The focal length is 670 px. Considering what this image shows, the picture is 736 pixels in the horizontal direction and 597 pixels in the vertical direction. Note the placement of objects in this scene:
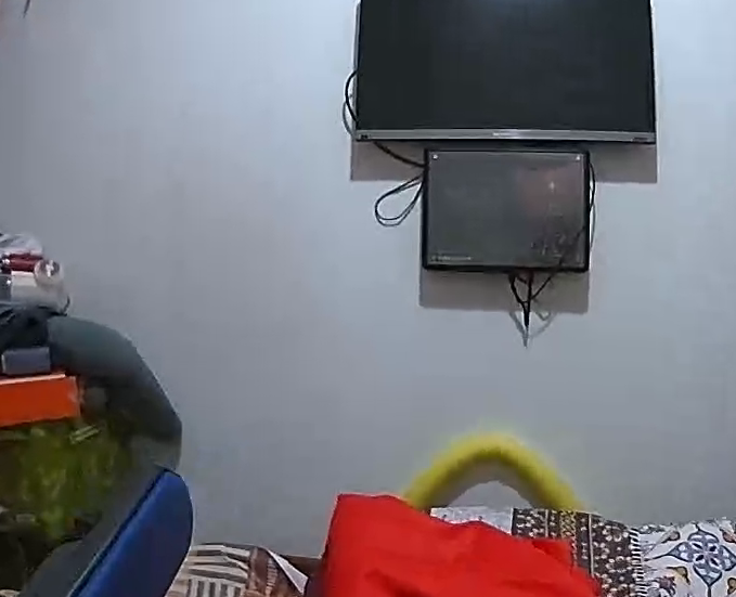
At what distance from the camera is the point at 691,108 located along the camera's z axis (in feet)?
4.62

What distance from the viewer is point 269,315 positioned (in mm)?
1648

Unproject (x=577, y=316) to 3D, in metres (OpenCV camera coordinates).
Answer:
(0.483, 0.044, 1.502)

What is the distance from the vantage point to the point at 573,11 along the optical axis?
138.5 centimetres

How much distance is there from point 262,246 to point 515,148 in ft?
2.13

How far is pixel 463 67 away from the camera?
1.45 metres

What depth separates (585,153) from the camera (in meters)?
1.41

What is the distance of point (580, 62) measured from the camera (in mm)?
1392

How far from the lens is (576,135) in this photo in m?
1.41

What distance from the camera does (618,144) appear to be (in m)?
1.45

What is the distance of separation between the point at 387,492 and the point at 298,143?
88.4cm

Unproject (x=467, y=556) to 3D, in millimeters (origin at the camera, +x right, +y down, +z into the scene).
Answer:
(77, 211, 516)

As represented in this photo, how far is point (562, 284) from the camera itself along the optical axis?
1504mm

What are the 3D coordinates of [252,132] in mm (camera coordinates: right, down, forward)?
(-296, -409, 1625)

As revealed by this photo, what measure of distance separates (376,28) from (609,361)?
957mm

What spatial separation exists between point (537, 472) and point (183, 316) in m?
0.96

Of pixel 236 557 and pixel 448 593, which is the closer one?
pixel 448 593

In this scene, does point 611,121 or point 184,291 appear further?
point 184,291

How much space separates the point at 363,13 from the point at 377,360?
82.8cm

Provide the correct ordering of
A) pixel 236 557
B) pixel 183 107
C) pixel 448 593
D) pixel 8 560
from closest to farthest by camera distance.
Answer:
pixel 448 593 < pixel 236 557 < pixel 8 560 < pixel 183 107

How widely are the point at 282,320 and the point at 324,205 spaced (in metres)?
0.30

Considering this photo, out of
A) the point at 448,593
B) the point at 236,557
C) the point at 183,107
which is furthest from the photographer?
the point at 183,107

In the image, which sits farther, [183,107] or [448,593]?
[183,107]
